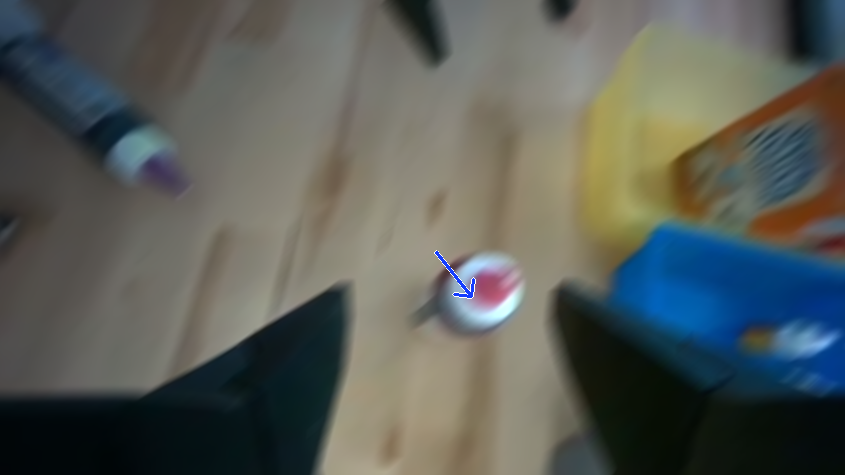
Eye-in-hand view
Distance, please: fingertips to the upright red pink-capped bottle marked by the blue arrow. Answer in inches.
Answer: 2.4 inches
